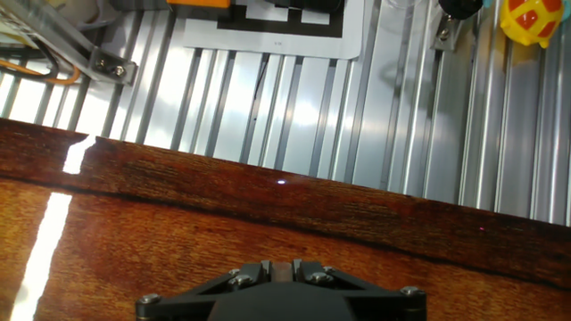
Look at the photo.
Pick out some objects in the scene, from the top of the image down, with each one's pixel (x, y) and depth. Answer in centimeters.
1. metal bracket: [37, 19]; 35.0 cm
2. yellow and red toy: [527, 22]; 43.5 cm
3. white printed marker board: [262, 26]; 48.5 cm
4. metal bracket: [446, 28]; 47.4 cm

